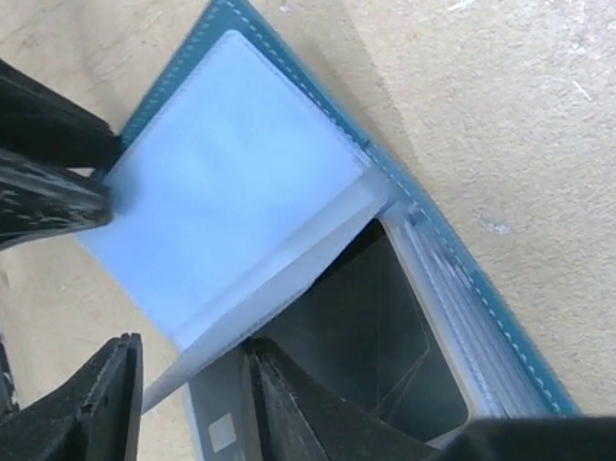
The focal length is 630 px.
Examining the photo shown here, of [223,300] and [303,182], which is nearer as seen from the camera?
[303,182]

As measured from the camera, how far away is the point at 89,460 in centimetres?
8.7

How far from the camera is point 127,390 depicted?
0.128 meters

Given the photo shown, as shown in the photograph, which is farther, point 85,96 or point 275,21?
point 85,96

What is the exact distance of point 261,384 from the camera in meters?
0.127

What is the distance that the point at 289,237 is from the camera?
0.177m

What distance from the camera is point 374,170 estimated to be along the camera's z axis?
0.166 m

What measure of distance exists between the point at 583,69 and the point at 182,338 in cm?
13.3

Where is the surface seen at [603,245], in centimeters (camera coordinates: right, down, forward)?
(6.4, 0.3, 15.1)

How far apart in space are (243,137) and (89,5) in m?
0.130

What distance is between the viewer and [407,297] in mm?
163

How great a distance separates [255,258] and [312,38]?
0.068m

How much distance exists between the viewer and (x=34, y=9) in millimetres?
276

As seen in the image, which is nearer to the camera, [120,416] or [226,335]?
[120,416]

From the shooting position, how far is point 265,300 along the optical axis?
180 millimetres

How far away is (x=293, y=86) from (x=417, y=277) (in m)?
0.057

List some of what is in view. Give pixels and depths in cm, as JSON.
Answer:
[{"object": "chip", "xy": [222, 431], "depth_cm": 19.6}, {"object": "lifted sleeve leaf", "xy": [302, 265], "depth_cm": 17.5}]

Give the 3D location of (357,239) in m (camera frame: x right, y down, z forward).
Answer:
(0.012, 0.002, 0.173)
